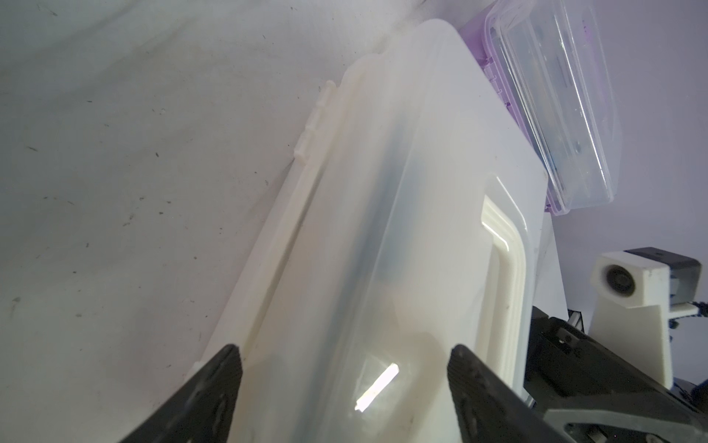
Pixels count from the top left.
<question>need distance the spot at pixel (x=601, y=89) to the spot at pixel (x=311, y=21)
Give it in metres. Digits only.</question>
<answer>0.355</answer>
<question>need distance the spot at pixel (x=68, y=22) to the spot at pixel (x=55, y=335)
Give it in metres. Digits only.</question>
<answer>0.153</answer>
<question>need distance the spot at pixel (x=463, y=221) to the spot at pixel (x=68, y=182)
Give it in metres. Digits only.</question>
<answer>0.208</answer>
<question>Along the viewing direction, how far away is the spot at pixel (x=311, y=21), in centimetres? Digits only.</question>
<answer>21.5</answer>
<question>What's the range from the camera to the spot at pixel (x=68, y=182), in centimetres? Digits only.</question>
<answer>12.9</answer>
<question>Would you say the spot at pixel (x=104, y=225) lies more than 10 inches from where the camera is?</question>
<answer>Nope</answer>
